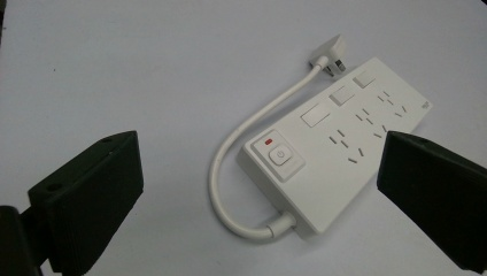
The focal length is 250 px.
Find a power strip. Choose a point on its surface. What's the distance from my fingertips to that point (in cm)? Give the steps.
Where the fingertips would meet: pixel (265, 142), depth: about 11.2 cm
Power strip: pixel (310, 161), depth: about 19.7 cm
Forward = object depth - fingertip depth = 19.7 - 11.2 = 8.5 cm
Right of the fingertips: about 4.3 cm
Down from the fingertips: about 1.7 cm
Total distance = sqrt(forward^2 + right^2 + down^2) = sqrt(8.5^2 + 4.3^2 + 1.7^2) = 9.7 cm
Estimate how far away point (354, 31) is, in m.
0.35
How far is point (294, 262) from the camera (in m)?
0.18
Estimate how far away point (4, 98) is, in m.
0.19
